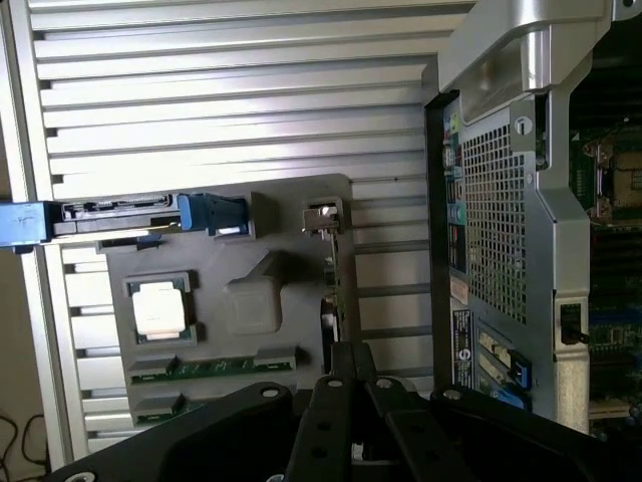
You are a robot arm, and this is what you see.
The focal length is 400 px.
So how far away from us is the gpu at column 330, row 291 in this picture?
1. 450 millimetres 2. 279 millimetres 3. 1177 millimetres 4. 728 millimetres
2
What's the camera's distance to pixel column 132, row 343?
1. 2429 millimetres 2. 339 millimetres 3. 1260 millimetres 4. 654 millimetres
2
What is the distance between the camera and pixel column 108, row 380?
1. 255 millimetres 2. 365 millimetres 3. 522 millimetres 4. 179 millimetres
2
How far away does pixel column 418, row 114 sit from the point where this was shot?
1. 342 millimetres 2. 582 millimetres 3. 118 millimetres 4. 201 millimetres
1
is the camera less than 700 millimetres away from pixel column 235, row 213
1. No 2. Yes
2
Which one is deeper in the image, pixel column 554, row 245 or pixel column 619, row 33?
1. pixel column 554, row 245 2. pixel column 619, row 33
2
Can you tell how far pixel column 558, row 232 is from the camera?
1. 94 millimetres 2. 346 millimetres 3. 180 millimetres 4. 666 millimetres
3
